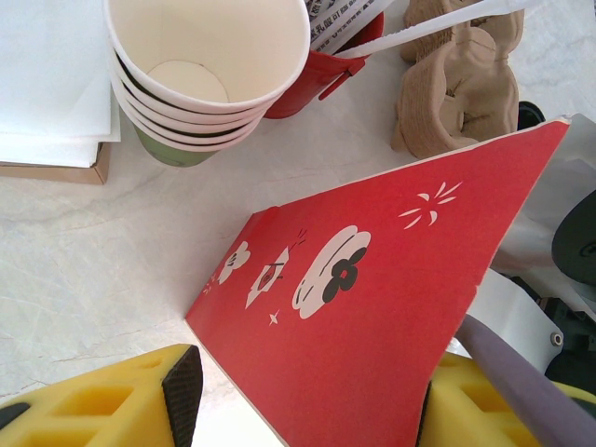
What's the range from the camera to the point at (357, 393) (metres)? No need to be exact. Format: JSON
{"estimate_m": 0.08}

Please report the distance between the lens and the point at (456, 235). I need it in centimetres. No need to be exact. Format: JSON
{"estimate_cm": 9}

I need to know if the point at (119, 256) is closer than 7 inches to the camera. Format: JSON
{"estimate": false}

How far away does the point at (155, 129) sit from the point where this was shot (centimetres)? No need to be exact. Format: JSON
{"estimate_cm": 19}

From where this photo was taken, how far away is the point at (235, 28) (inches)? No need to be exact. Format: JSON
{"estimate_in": 8}

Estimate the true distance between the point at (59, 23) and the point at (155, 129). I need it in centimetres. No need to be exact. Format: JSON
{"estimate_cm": 11}

